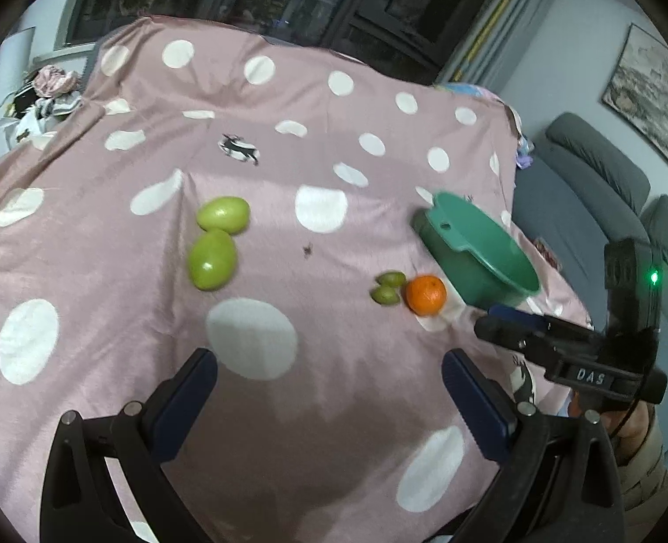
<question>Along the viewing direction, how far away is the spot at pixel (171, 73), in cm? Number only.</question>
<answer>36.5</answer>
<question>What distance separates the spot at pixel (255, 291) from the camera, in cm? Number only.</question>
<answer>21.4</answer>
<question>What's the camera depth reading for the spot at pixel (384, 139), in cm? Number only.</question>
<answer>61.3</answer>
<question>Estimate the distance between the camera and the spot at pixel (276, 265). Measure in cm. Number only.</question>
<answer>24.4</answer>
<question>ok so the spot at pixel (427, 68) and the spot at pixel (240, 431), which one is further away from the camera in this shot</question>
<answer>spot at pixel (427, 68)</answer>
